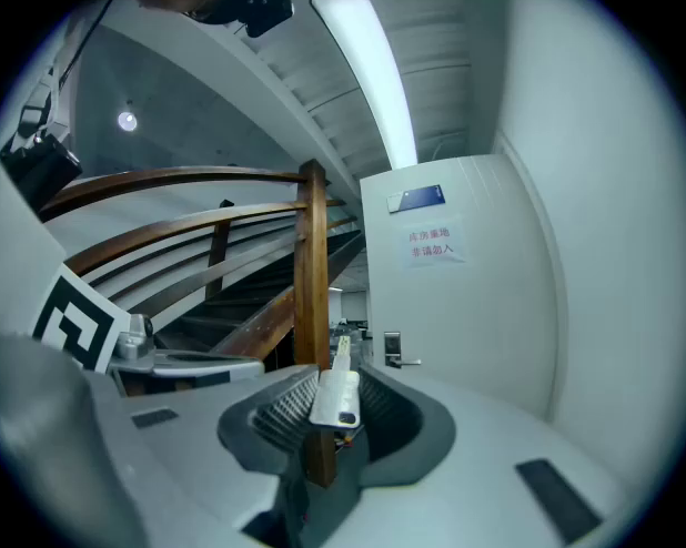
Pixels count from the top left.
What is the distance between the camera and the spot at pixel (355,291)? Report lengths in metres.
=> 4.415 m.
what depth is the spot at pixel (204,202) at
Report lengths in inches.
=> 60.0 in.
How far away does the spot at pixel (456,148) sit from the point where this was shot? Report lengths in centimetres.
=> 110.0 cm.
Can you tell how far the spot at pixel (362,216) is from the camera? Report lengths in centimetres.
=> 190.3 cm.
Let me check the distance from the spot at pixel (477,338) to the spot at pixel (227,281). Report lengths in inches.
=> 87.4 in.
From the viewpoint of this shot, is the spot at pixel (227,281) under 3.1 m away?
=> Yes.
